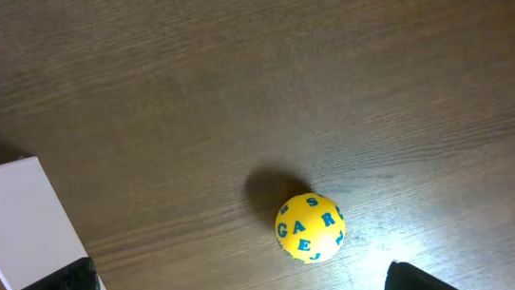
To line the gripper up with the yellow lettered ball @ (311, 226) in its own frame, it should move 5.5 cm to the right and 8.9 cm down.
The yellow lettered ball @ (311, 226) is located 18.1 cm from the end effector's fingertips.
